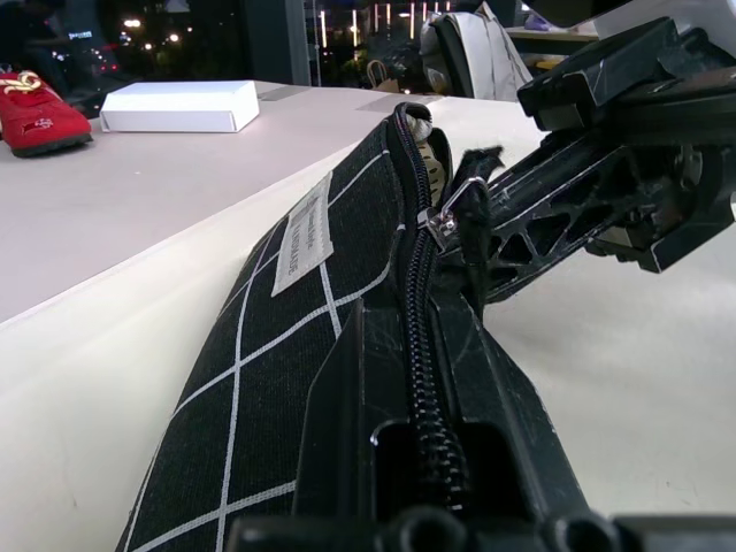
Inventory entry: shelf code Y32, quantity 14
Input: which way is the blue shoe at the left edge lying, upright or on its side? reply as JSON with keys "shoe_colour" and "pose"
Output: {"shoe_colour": "red, not blue", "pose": "upright"}
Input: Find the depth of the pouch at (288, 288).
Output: about 14.7 cm
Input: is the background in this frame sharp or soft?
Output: a bit soft and grainy
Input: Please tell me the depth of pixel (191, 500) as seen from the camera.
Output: about 11.2 cm
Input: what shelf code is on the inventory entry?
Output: Y32
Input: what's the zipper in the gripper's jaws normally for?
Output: It opens and closes the case so things can be kept inside.
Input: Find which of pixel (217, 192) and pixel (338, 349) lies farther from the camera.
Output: pixel (217, 192)
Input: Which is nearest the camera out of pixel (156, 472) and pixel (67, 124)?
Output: pixel (156, 472)
